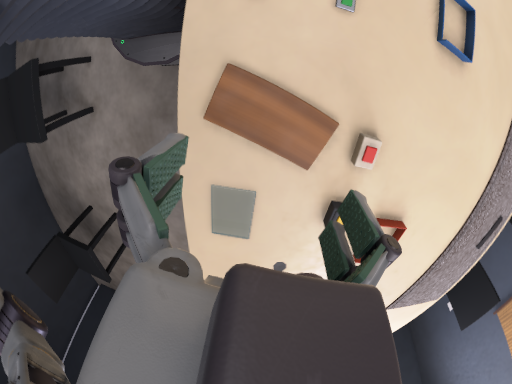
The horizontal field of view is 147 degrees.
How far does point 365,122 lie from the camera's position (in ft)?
0.849

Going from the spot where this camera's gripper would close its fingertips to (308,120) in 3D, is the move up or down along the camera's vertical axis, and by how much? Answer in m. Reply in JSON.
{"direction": "up", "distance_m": 0.102}

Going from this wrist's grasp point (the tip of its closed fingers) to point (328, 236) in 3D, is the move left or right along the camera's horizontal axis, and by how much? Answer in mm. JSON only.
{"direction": "right", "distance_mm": 50}

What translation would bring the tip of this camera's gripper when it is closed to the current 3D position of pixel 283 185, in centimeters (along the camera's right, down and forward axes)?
(4.2, -1.2, 19.6)

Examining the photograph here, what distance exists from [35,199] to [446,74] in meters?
3.299

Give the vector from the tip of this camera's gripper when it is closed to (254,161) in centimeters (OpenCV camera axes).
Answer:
(-0.7, -4.9, 17.6)

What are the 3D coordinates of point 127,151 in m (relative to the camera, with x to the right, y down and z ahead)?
(-0.872, -0.275, 1.139)

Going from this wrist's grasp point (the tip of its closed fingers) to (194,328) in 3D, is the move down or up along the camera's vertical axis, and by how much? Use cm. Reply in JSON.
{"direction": "down", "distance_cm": 2.8}

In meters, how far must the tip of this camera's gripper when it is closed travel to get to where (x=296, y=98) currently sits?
0.177

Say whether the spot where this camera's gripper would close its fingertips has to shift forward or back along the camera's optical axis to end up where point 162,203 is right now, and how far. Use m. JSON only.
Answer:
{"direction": "back", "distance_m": 0.029}

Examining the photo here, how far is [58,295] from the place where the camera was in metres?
0.964

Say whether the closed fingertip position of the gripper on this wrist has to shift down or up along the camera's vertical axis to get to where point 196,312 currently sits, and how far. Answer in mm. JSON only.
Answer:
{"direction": "down", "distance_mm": 26}

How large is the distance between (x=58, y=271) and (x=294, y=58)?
2137mm

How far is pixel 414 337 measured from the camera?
218.9 cm

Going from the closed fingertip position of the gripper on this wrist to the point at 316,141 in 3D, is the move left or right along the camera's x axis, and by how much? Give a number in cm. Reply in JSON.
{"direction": "right", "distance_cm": 8.5}

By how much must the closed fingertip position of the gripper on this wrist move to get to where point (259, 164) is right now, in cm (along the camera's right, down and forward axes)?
(0.1, -4.5, 17.9)

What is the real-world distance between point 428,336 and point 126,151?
4.905m

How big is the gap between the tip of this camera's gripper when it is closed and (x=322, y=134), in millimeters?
184

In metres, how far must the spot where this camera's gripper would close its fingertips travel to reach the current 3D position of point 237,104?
0.176

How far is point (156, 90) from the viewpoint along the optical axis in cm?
91.7
